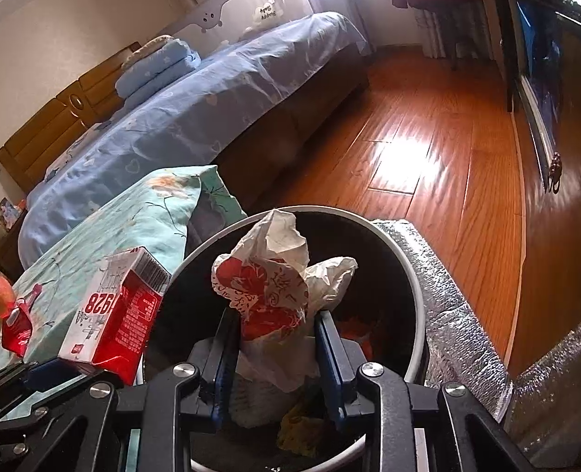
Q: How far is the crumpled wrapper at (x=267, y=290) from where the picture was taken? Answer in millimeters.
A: It's 96 millimeters away.
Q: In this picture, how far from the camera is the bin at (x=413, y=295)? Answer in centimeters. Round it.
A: Somewhere near 14 centimeters.
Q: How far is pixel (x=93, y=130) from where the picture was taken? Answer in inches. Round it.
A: Close to 69 inches.
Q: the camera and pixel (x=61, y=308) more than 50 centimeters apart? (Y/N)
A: N
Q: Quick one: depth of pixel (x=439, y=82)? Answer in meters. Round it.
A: It's about 1.30 meters away.
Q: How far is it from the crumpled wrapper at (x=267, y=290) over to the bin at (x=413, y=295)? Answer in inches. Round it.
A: I get 4 inches.
